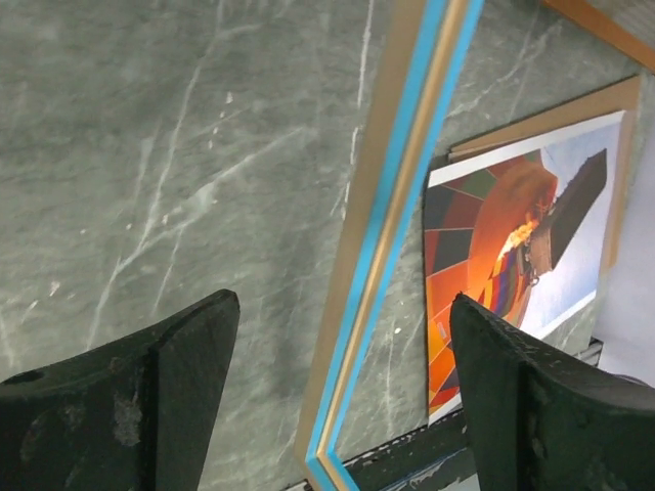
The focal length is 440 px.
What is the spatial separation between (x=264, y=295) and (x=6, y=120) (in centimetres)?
17.9

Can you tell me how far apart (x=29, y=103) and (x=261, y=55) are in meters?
0.127

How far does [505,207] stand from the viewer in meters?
0.469

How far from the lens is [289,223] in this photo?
1.059 feet

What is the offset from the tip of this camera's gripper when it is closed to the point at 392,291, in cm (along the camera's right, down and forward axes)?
(5.6, 2.4, 25.8)

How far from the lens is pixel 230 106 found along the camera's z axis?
0.906 ft

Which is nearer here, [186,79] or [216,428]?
[186,79]

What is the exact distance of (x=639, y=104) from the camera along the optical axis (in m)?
0.614

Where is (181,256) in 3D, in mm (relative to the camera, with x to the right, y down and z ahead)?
(-91, 7, 284)

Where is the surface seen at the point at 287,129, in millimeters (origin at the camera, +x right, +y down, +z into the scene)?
(-27, -78, 302)

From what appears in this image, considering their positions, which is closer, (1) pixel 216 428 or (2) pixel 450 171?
(1) pixel 216 428

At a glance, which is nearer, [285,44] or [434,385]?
[285,44]

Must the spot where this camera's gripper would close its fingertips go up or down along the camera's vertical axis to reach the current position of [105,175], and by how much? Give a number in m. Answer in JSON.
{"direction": "up", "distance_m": 0.056}

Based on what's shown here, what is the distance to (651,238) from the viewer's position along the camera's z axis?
2.351 feet

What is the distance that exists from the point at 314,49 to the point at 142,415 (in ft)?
0.878

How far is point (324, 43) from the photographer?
0.300 m

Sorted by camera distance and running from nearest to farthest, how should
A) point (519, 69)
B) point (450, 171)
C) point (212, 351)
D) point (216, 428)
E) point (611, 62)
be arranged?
1. point (212, 351)
2. point (216, 428)
3. point (450, 171)
4. point (519, 69)
5. point (611, 62)

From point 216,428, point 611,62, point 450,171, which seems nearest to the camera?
point 216,428

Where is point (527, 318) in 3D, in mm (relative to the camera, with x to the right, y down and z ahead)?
(268, 98, 571)

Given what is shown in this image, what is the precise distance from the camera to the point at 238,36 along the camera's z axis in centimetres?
26.7

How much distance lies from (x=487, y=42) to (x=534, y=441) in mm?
401

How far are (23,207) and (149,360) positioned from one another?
18.6 centimetres

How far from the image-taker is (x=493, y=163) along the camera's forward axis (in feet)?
1.423

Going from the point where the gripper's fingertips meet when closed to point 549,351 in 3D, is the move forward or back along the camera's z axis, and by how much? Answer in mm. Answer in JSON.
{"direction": "back", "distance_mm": 57}

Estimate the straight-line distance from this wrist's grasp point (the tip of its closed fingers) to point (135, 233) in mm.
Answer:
166

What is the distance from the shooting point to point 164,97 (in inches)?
9.98

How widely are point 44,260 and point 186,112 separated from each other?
110 millimetres
